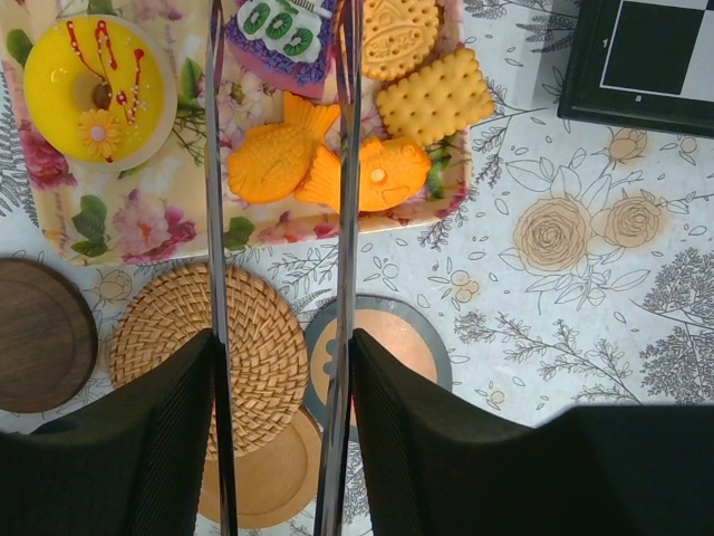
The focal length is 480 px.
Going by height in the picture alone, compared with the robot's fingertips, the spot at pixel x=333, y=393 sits lower.
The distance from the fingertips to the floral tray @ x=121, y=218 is 141 millimetres.
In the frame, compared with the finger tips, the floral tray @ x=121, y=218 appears higher.
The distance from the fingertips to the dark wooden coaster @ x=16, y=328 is 186 millimetres.
